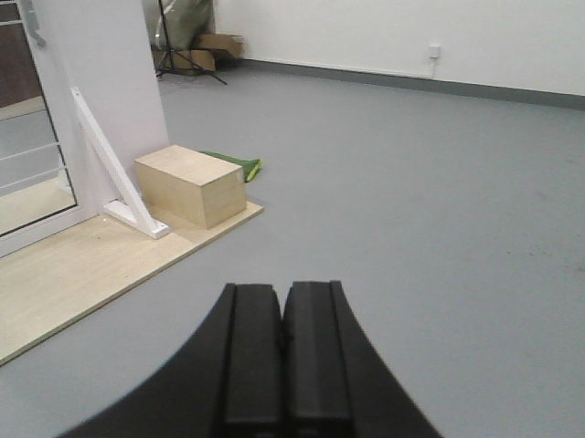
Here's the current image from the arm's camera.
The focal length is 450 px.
what depth is point <421, 322> at
=> Around 132 centimeters.
Give the depth of point <468, 106> relative to the camera.
=> Around 315 centimeters.
Check: point <179, 420> nearer than 6 centimeters to camera? Return a boolean.
=> False
